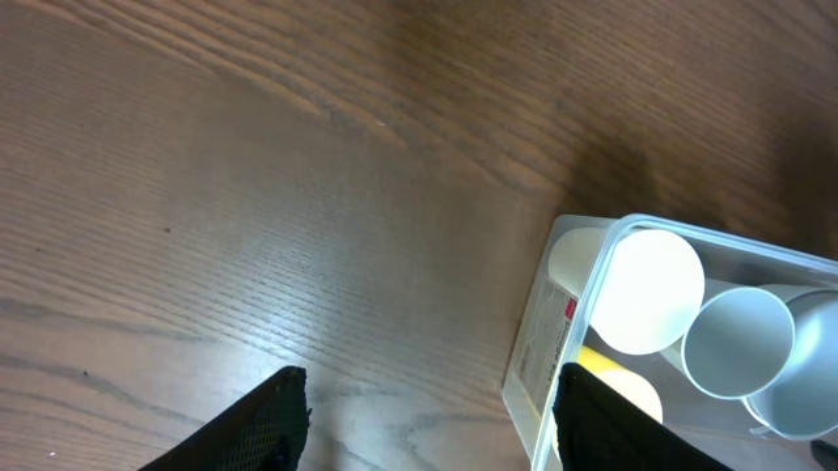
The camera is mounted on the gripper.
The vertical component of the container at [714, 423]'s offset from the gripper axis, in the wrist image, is 26 centimetres down.
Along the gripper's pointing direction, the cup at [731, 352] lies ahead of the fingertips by 16 centimetres.
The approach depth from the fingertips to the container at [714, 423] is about 21 centimetres.
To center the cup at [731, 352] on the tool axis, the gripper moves 22 centimetres to the right and 13 centimetres down.
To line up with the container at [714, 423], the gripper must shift right.
